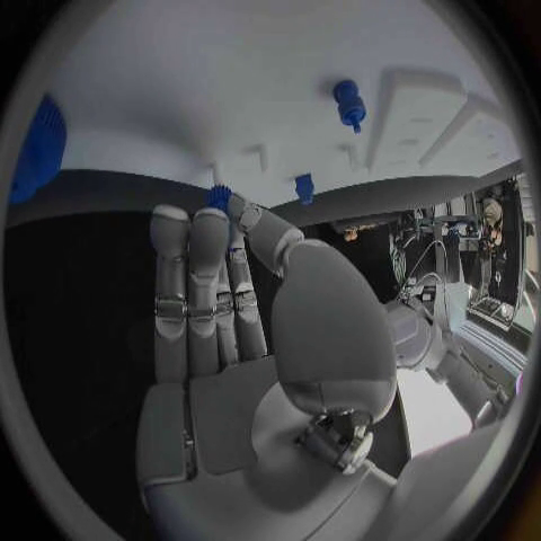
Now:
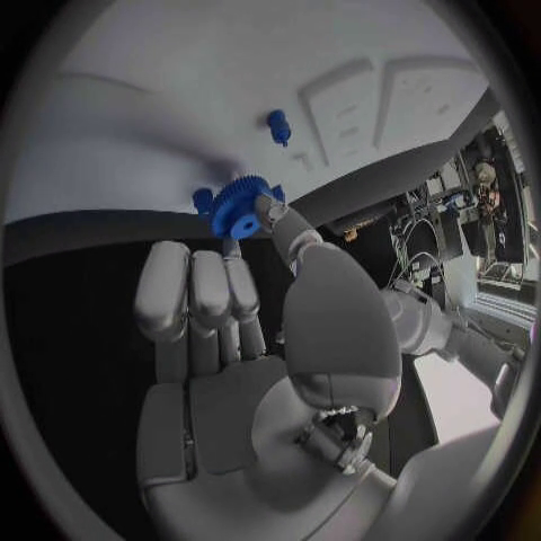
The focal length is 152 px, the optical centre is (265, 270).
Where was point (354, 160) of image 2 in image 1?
[394, 170]
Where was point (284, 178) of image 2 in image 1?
[317, 168]
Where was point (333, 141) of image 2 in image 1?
[389, 144]
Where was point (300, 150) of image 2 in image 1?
[350, 141]
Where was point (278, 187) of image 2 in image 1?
[308, 176]
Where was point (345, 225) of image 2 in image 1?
[347, 225]
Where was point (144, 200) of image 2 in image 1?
[141, 159]
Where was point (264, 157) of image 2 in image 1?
[311, 136]
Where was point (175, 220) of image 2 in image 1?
[178, 191]
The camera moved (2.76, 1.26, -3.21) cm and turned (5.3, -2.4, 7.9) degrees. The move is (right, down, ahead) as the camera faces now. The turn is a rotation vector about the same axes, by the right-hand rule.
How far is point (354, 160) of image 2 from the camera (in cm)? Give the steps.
Same point in image 1: (394, 170)
Lens distortion: too large to triangulate
Depth by eye ≈ 16.2 cm
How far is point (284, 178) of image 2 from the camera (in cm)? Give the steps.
Same point in image 1: (317, 168)
Lens distortion: too large to triangulate
Depth by eye ≈ 17.7 cm
